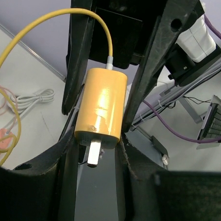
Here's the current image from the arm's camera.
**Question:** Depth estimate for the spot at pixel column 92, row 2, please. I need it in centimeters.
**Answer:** 12.8 cm, roughly.

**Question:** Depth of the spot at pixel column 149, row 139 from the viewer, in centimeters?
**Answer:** Somewhere near 100.7 cm.

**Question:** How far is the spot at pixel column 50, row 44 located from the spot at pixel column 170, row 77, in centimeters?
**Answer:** Roughly 50.4 cm in a straight line.

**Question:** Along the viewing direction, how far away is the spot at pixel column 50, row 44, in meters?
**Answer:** Around 0.745 m.

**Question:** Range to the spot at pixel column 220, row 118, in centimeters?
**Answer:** Estimated at 72.7 cm.

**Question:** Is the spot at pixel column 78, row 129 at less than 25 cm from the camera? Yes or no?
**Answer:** Yes

